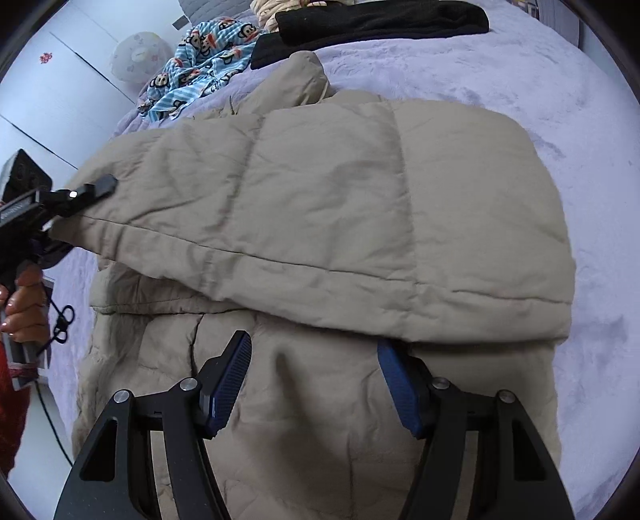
is the surface at [345, 460] nearer to camera compared to the surface at [144, 299]
Yes
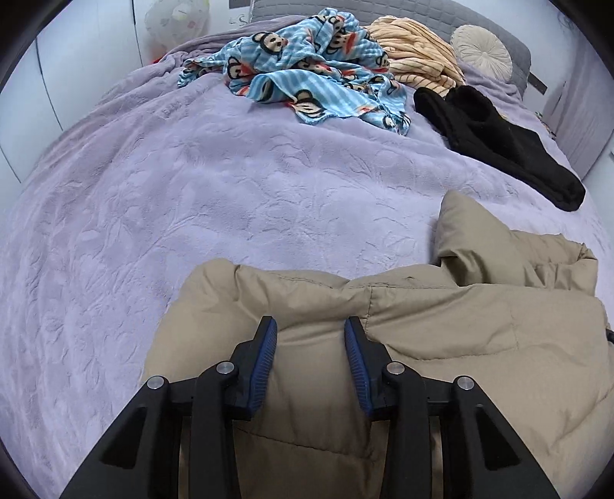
is the surface at [151, 101] nearer to camera compared to the surface at [145, 186]
No
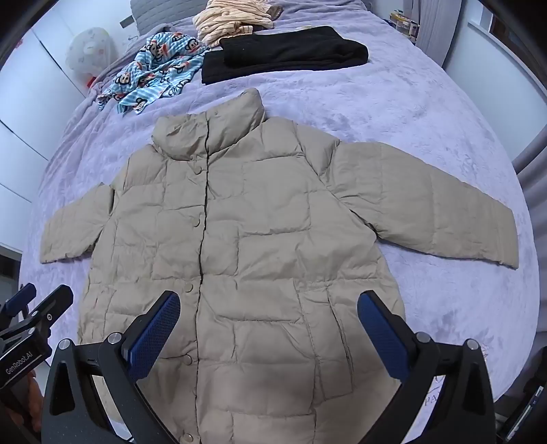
is the surface at [373, 93] nearer to camera compared to the surface at [115, 276]
No
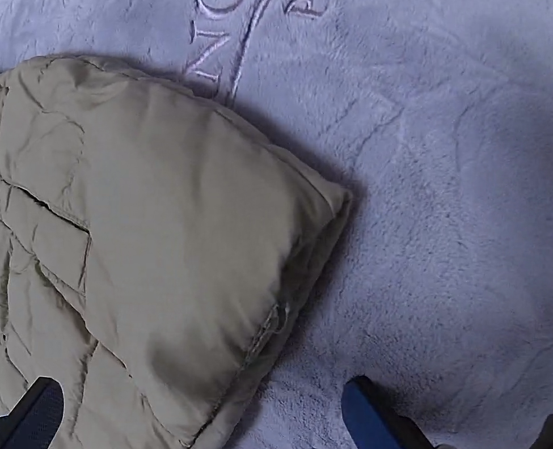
is the surface at [454, 375] nearer to camera compared to the surface at [37, 117]
Yes
